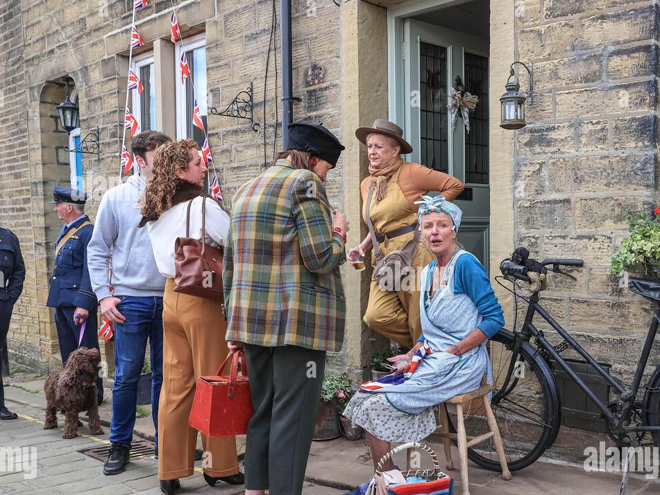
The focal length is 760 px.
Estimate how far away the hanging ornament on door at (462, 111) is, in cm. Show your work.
Edge pixels: (465, 90), (453, 130)
True span ≈ 34.9 cm
Span in the image = √((465 − 453)² + (130 − 90)²) = 42 px
Distance from the camera = focal length × true span / span in the image = 760 × 34.9 / 42 = 631.5 cm
